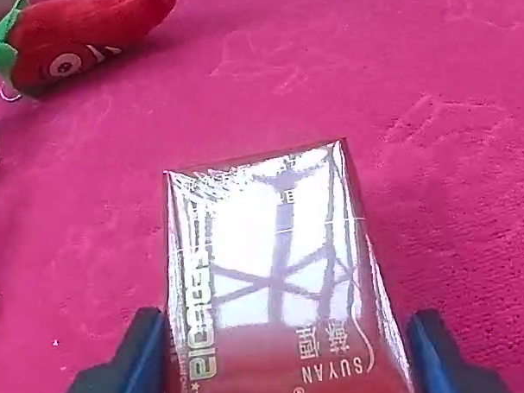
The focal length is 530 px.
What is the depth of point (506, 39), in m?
0.191
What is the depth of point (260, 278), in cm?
11.5
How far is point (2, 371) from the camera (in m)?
0.154
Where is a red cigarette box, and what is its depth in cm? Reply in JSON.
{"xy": [287, 377], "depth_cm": 9.9}
